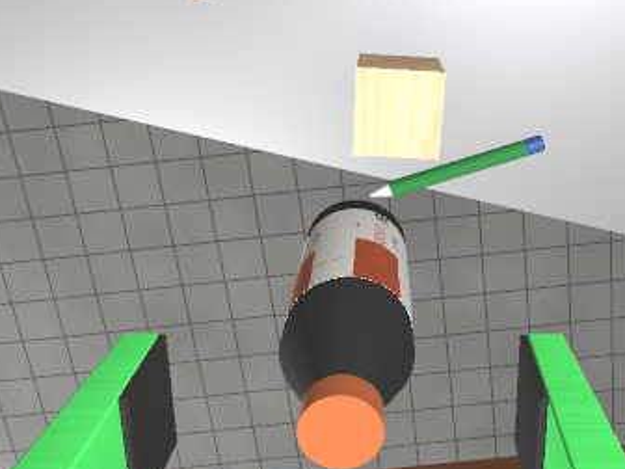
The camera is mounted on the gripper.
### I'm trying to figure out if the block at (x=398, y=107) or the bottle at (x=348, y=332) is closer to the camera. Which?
bottle

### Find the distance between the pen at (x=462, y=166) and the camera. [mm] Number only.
383

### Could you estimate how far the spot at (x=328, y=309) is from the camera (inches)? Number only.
11.5

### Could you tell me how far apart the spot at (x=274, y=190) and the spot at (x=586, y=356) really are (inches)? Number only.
8.1

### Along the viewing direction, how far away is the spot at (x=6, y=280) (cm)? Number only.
44.0

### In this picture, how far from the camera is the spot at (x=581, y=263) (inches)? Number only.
16.0

